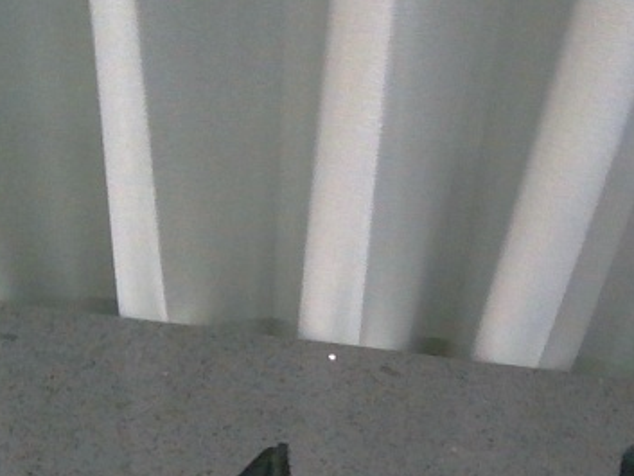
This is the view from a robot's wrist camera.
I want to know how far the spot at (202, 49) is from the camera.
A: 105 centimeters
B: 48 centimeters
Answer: B: 48 centimeters
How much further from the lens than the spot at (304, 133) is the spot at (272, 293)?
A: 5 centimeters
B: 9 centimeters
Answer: B: 9 centimeters
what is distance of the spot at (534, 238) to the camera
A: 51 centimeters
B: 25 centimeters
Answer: A: 51 centimeters
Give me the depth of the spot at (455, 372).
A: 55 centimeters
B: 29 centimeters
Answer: A: 55 centimeters
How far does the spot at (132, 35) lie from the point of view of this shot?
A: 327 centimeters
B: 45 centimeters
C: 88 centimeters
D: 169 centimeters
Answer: B: 45 centimeters
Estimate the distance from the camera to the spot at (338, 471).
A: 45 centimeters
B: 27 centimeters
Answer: A: 45 centimeters
